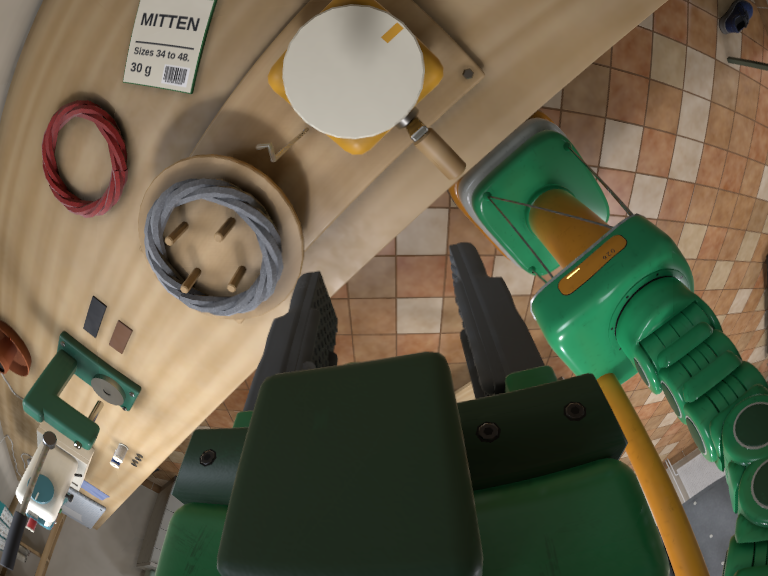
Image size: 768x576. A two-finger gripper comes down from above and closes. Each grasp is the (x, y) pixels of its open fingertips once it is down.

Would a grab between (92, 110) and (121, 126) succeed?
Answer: No

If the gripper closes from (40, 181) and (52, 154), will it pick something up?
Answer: No

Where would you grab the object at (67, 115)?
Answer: [[97, 190], [108, 218]]

